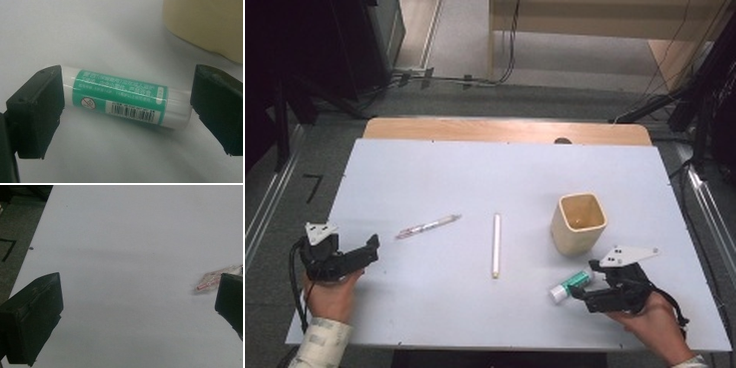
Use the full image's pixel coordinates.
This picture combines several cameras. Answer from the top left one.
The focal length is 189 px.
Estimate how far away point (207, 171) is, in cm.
11.4
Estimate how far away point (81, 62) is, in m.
0.151
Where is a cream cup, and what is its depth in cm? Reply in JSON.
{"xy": [230, 9], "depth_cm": 9.8}
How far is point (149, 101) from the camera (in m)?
0.108
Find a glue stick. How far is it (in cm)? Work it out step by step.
Pixel: (126, 100)
Edges: (120, 116), (129, 79)
Span in pixels = √((129 - 120)² + (116 - 79)²) = 38 px
Real span ≈ 2.3 cm
Distance from the camera = focal length × real span / span in pixels = 189 × 2.3 / 38 = 11.4 cm
